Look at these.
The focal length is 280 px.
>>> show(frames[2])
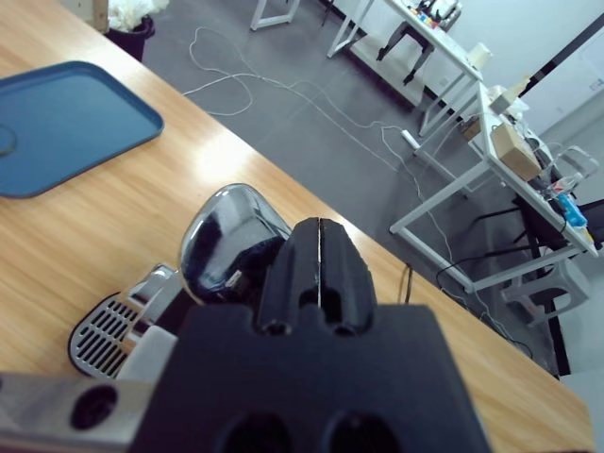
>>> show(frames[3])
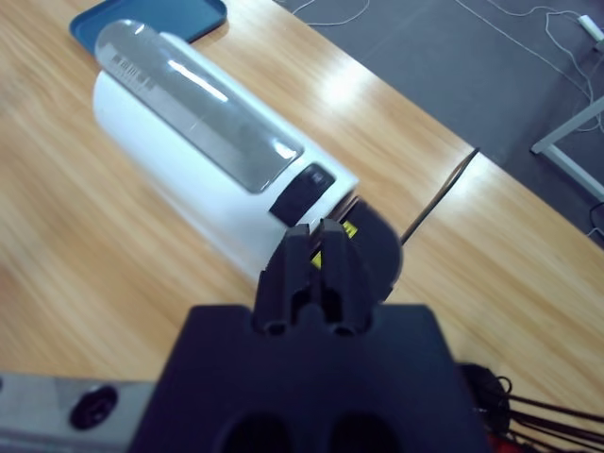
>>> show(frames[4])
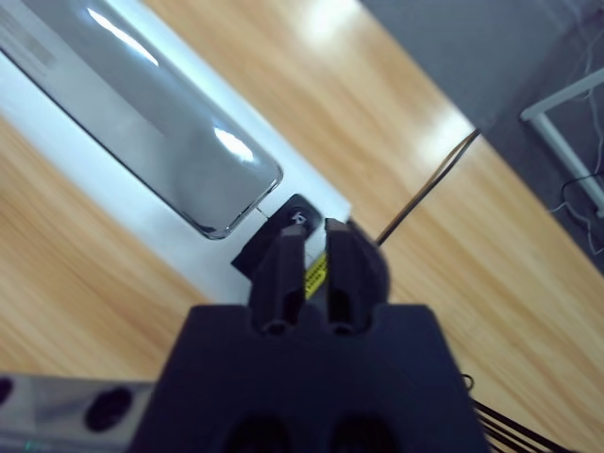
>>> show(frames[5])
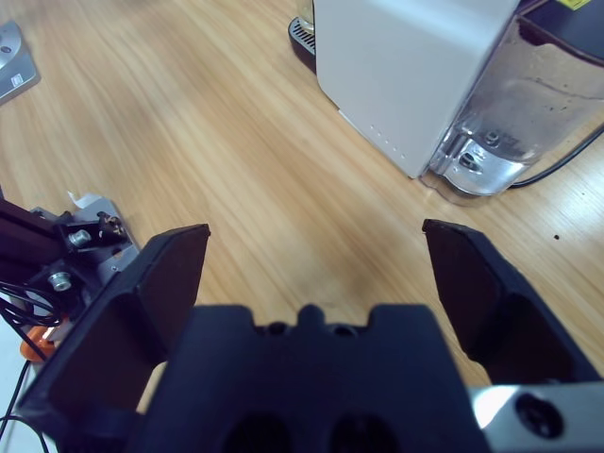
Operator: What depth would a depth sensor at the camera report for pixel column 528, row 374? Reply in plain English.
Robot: I'd say 0.067 m.
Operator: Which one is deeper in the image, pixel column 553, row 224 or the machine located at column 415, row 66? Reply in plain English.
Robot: The farther one is pixel column 553, row 224.
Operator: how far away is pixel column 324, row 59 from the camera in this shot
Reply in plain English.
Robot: 0.305 m from the camera.
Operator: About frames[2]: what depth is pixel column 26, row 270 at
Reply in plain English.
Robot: The depth is 0.270 m.
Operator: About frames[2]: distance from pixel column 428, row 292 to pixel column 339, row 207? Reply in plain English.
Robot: 1.250 m
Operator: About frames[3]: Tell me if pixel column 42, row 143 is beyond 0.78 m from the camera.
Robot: no
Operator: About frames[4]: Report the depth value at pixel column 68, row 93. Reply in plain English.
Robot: Approximately 0.122 m.
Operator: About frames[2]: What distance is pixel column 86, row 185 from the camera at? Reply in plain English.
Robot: Depth: 0.339 m.
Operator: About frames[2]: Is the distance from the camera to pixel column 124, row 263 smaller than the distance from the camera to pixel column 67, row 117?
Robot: yes
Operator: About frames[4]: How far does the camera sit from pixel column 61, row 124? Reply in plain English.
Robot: Its depth is about 0.125 m.
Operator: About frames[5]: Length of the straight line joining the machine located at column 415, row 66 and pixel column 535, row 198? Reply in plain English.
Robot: That's roughly 0.194 m.
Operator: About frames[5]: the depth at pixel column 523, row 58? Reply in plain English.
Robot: Roughly 0.154 m.
